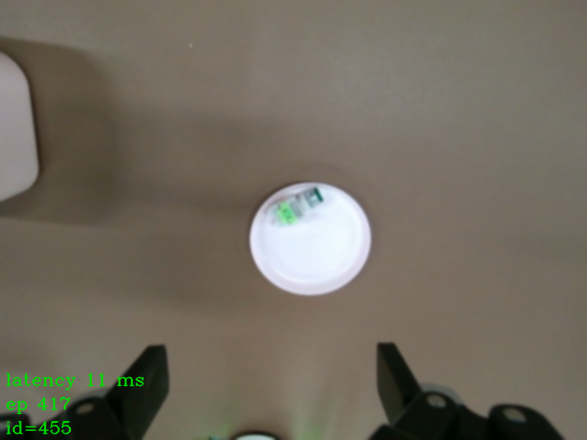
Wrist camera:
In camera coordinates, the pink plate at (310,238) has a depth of 22.0 inches.
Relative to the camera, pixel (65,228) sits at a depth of 22.1 inches.
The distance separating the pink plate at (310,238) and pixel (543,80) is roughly 15.6 inches.
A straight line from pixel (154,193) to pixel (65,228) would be 6.3 inches long.
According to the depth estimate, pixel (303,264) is 22.5 inches from the camera.
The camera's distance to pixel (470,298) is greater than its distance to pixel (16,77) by 5.2 inches.
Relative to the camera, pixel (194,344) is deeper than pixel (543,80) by 5.6 inches.
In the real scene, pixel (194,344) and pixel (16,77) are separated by 18.8 inches, point to point.
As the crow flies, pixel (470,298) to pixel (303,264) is 11.4 inches.
